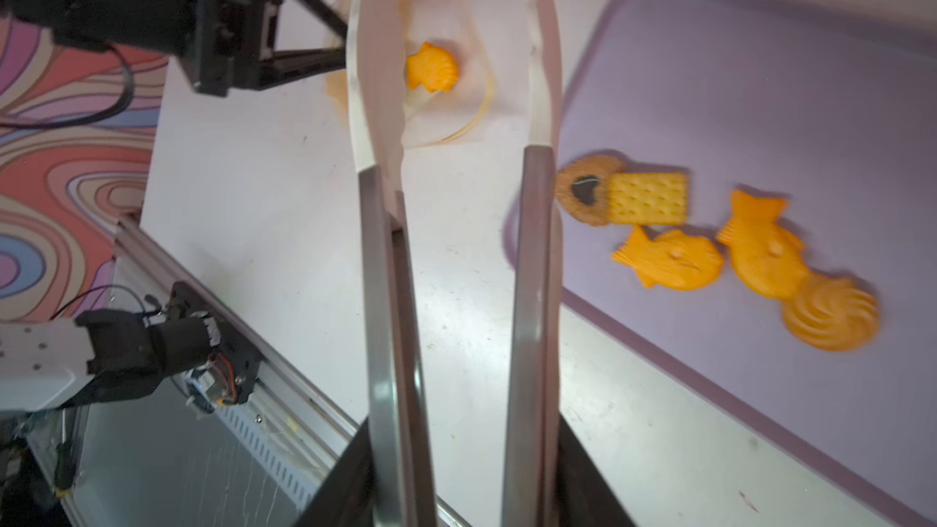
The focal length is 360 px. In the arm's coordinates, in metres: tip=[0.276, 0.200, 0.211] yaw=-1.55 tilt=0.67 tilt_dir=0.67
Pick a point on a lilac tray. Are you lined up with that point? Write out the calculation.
Lilac tray: pixel (812, 103)
Spot straight below the gripper: (472, 426)
Error right in the picture ~ 0.136 m
Error up in the picture ~ 0.125 m
Picture right, in the arm's axes = (cos(yaw), sin(yaw)) = (cos(-1.55), sin(-1.55)) = (0.021, -1.000)
Picture up, in the arm's axes = (-sin(yaw), cos(yaw)) = (1.000, 0.021)
Move = error right * picture right + error up * picture up = 0.136 * (0.021, -1.000) + 0.125 * (1.000, 0.021) = (0.128, -0.133) m
New position = tip + move = (0.276, 0.200) + (0.128, -0.133) = (0.404, 0.067) m
Length of the move = sqrt(0.128**2 + (-0.133)**2) = 0.185 m
Lined up (within 0.02 m)? 0.185 >= 0.02, so no
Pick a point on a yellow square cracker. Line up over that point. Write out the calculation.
Yellow square cracker: pixel (647, 197)
Spot straight below the gripper: (472, 426)
Error right in the picture ~ 0.043 m
Error up in the picture ~ 0.074 m
Picture right, in the arm's axes = (cos(yaw), sin(yaw)) = (cos(-1.55), sin(-1.55)) = (0.021, -1.000)
Picture up, in the arm's axes = (-sin(yaw), cos(yaw)) = (1.000, 0.021)
Move = error right * picture right + error up * picture up = 0.043 * (0.021, -1.000) + 0.074 * (1.000, 0.021) = (0.075, -0.041) m
New position = tip + move = (0.276, 0.200) + (0.075, -0.041) = (0.351, 0.159) m
Length of the move = sqrt(0.075**2 + (-0.041)**2) = 0.085 m
Already lined up (within 0.02 m)? 0.085 >= 0.02, so no
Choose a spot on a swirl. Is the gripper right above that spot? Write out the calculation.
Swirl: pixel (829, 316)
Spot straight below the gripper: (472, 426)
Error right in the picture ~ 0.136 m
Error up in the picture ~ 0.006 m
Picture right, in the arm's axes = (cos(yaw), sin(yaw)) = (cos(-1.55), sin(-1.55)) = (0.021, -1.000)
Picture up, in the arm's axes = (-sin(yaw), cos(yaw)) = (1.000, 0.021)
Move = error right * picture right + error up * picture up = 0.136 * (0.021, -1.000) + 0.006 * (1.000, 0.021) = (0.009, -0.136) m
New position = tip + move = (0.276, 0.200) + (0.009, -0.136) = (0.285, 0.064) m
Length of the move = sqrt(0.009**2 + (-0.136)**2) = 0.136 m
Lined up (within 0.02 m)? 0.136 >= 0.02, so no
